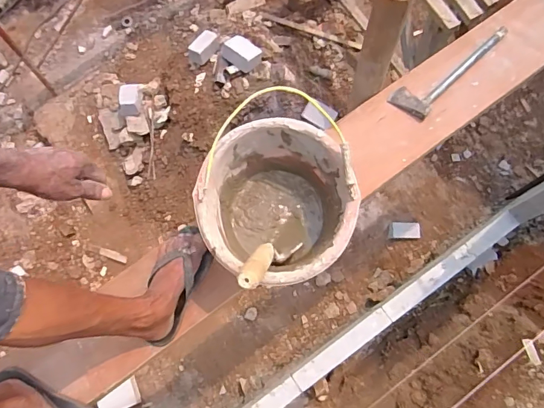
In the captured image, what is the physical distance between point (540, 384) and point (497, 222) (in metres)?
0.747

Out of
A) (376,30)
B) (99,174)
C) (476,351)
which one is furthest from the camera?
(476,351)

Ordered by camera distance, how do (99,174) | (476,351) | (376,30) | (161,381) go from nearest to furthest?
(99,174)
(376,30)
(476,351)
(161,381)

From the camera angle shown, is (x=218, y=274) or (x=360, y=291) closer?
(x=218, y=274)

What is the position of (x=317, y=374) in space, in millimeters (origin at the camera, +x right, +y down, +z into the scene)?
(212, 792, 2003)

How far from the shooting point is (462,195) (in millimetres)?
2546

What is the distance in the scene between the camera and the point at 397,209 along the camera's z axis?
2.559 m

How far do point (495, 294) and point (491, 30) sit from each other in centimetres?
169.6

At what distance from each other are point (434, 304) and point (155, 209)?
5.543 feet

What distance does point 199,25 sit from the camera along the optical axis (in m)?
2.739

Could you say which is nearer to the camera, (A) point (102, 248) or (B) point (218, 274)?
(B) point (218, 274)

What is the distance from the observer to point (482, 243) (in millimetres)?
2132

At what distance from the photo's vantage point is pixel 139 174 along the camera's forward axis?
8.409ft

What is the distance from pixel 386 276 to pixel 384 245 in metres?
0.177

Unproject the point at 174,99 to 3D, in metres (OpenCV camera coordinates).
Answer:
(-0.556, -0.597, 2.459)

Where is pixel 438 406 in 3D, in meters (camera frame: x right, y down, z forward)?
(0.774, 0.942, 2.007)

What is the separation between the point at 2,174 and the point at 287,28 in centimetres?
253.8

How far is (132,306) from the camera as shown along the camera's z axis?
74.2 cm

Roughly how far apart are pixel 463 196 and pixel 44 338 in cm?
243.9

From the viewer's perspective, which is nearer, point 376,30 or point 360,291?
point 376,30

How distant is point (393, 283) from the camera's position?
94.99 inches

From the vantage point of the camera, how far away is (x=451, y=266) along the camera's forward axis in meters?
2.097

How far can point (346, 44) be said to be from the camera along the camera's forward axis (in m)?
2.735
